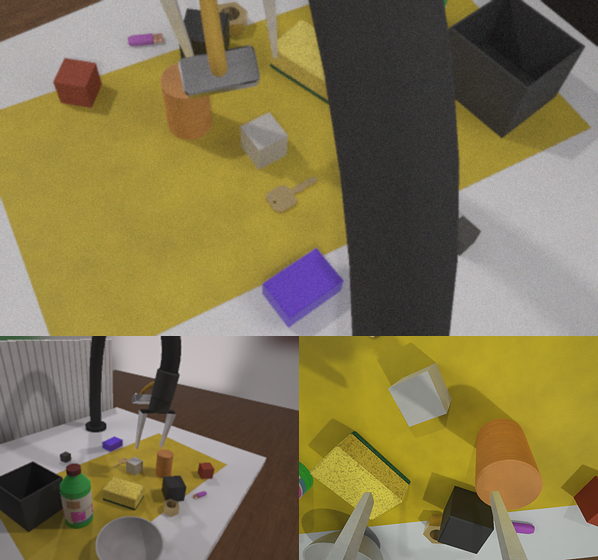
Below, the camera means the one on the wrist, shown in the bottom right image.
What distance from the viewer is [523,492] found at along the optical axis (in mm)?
157

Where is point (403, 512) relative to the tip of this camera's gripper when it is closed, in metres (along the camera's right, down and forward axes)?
(-0.055, 0.063, 0.167)

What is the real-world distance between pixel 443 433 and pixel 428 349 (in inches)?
3.33

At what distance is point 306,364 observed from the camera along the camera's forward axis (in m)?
0.21

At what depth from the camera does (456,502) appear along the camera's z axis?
0.24 m

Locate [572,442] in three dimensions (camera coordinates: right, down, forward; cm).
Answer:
(12.8, -0.6, 21.2)

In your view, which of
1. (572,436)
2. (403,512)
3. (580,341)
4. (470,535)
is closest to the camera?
(580,341)

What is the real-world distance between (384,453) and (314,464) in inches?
4.18

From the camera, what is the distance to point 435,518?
0.29m

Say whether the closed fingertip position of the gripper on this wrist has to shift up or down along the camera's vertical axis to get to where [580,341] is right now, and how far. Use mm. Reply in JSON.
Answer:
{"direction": "up", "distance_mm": 118}

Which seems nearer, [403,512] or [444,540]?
[444,540]

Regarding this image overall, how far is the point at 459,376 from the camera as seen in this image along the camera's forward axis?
19.3cm

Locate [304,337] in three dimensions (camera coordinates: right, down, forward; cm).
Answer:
(-13.5, -10.4, 19.4)

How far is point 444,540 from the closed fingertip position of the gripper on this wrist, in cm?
13.1

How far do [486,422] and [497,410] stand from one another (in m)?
0.02

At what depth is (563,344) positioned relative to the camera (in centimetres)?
16.9

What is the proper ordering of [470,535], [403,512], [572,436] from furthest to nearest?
1. [403,512]
2. [470,535]
3. [572,436]

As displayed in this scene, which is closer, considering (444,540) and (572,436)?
(572,436)

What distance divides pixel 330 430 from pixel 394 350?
0.13 meters

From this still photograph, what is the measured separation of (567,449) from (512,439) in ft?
0.28

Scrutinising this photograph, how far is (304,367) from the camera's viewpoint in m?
0.21

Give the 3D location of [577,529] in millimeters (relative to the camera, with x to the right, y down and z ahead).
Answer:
(173, 109, 276)

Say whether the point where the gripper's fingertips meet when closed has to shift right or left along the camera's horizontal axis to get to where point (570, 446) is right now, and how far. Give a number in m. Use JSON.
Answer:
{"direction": "right", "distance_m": 0.138}

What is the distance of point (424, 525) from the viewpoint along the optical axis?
0.32m

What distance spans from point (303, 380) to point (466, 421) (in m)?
0.18

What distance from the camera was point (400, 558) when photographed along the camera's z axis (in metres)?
0.37

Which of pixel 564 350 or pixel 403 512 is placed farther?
pixel 403 512
